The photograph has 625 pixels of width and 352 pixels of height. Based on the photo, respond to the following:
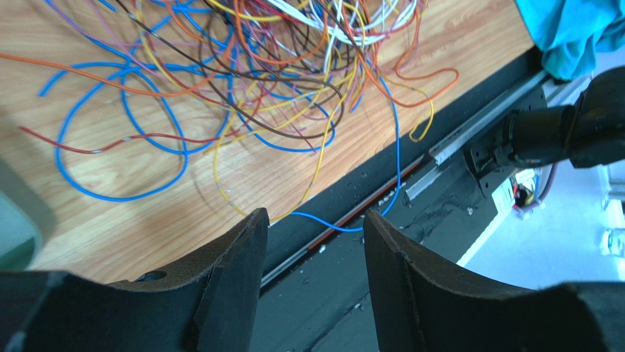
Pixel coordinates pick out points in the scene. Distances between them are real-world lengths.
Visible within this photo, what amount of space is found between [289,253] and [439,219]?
0.561 ft

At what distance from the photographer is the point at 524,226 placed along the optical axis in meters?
0.427

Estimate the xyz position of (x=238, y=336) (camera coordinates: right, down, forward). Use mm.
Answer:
(-24, 48, 95)

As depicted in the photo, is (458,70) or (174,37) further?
(458,70)

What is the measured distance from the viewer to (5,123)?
0.514 ft

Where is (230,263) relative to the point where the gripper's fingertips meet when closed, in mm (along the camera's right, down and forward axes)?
(-23, 4, -63)

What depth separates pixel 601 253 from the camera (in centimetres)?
58.6

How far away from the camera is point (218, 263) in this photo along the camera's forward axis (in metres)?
0.084

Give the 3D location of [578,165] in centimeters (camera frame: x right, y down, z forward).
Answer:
(28.0, -1.5, 33.6)

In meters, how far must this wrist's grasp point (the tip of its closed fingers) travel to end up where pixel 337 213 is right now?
0.124

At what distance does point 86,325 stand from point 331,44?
21.8 cm

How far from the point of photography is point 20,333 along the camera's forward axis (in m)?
0.030

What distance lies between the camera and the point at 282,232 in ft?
0.799

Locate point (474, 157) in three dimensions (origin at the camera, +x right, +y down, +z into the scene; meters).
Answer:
(0.177, -0.024, 0.354)

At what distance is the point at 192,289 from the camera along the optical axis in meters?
0.062

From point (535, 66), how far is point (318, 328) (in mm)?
481

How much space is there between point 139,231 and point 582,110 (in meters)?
0.398

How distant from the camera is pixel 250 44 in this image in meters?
0.217

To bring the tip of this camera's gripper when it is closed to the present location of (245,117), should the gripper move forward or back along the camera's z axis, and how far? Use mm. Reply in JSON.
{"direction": "forward", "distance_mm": 56}

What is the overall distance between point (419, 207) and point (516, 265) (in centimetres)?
20.9

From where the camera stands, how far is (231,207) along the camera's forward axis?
0.715ft

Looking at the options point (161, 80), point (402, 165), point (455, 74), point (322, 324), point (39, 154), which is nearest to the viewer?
point (39, 154)

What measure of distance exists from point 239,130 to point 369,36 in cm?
12.3

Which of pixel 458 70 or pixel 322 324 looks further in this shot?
pixel 458 70

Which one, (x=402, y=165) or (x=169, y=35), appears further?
(x=402, y=165)

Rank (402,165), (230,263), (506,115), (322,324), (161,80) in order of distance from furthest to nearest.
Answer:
(506,115) > (402,165) > (322,324) > (161,80) > (230,263)

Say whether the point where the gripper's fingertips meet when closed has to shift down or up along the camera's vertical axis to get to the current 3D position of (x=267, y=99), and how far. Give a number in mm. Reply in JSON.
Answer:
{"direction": "up", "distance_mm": 76}
